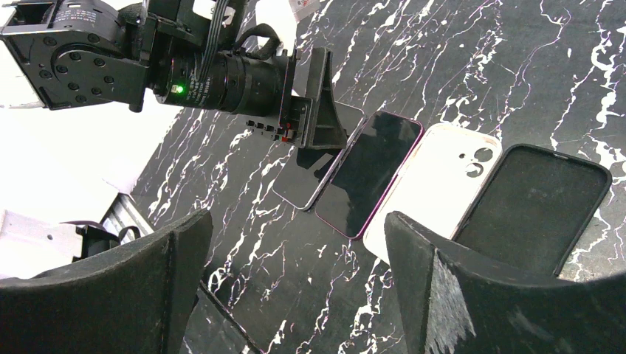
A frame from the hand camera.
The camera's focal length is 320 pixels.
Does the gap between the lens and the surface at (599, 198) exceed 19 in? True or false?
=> false
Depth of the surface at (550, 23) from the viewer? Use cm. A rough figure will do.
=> 31
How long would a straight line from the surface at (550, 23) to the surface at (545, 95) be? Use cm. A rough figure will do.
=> 8
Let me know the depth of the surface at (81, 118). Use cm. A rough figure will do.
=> 61
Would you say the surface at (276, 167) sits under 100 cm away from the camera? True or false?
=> true
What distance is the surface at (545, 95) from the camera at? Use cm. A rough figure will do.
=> 29
